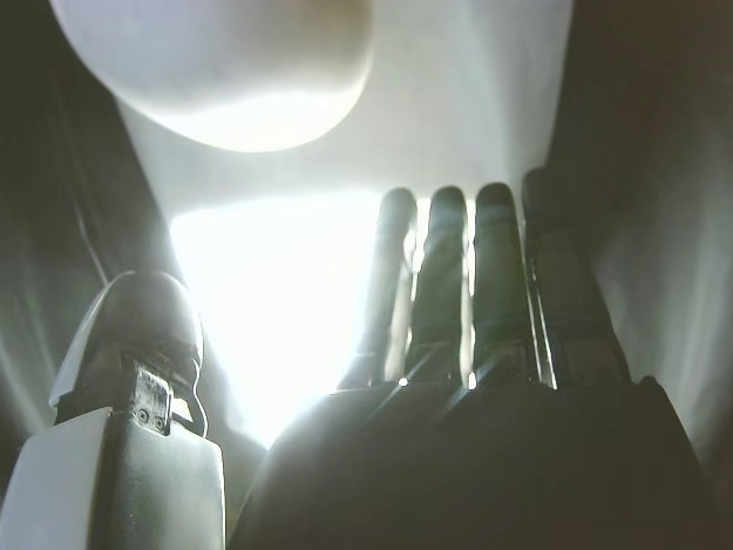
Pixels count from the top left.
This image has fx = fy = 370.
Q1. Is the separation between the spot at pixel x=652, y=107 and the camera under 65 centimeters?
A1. Yes

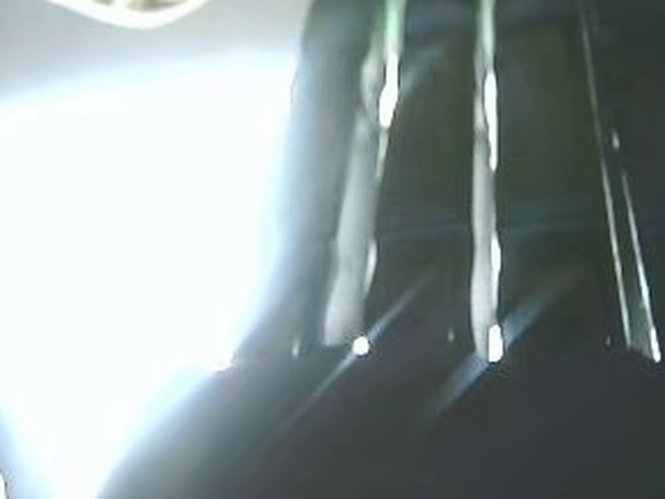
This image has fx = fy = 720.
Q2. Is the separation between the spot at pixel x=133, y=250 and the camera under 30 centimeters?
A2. No

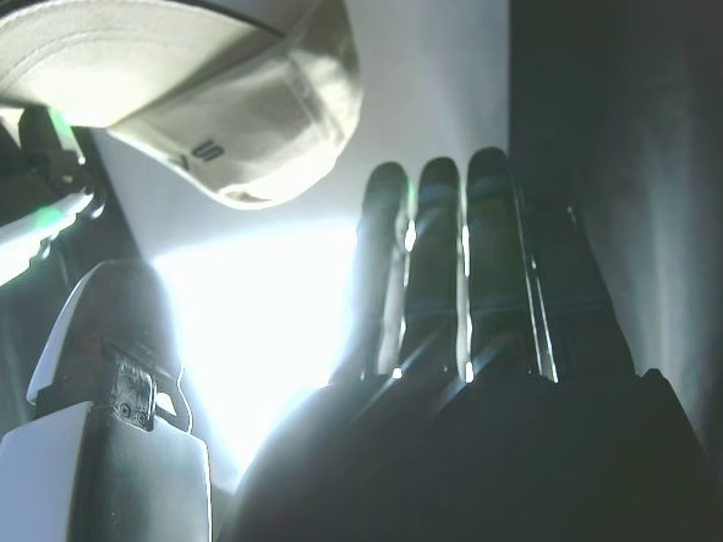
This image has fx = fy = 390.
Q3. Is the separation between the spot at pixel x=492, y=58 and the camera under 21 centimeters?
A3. No

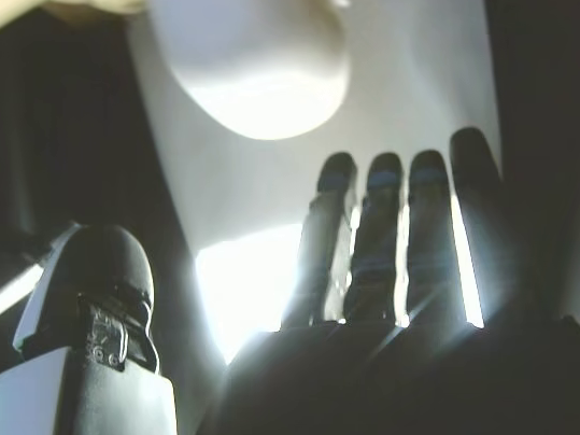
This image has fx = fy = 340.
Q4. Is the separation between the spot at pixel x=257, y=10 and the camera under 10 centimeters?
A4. No

